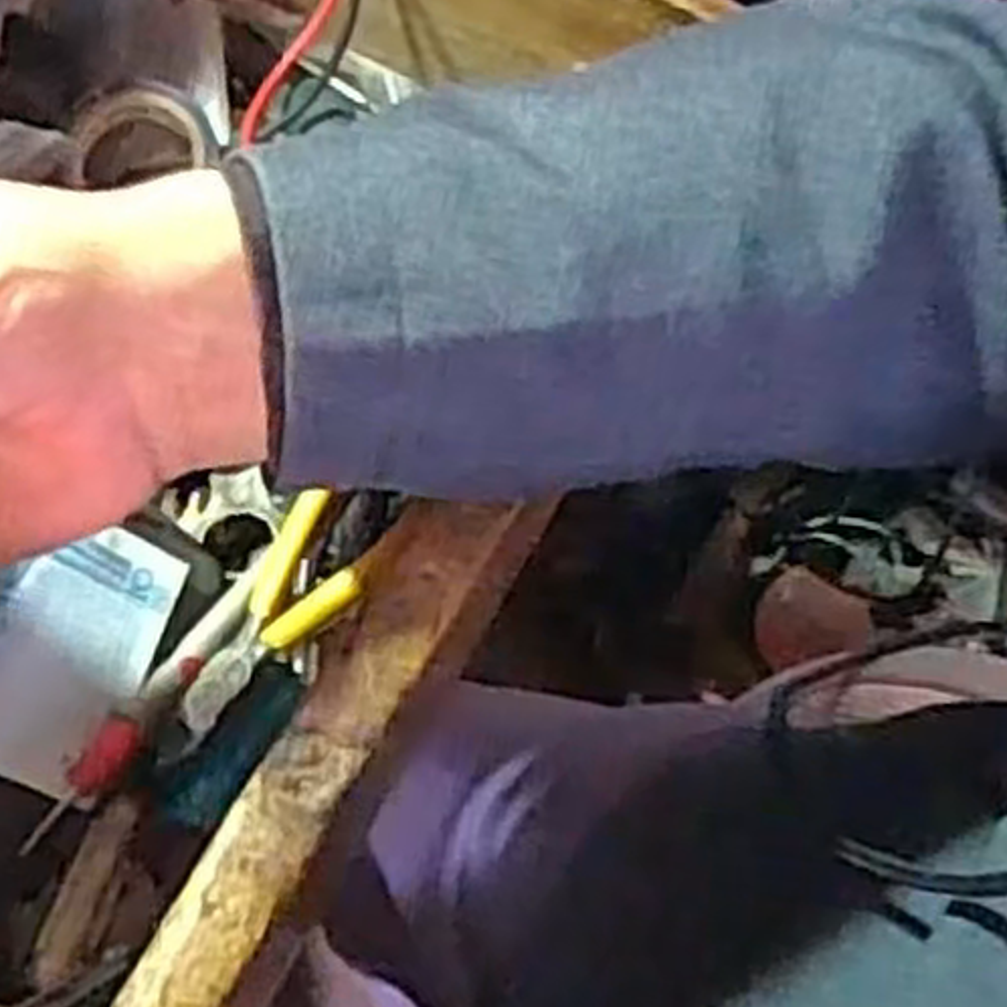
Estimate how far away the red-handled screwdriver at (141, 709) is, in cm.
40.4
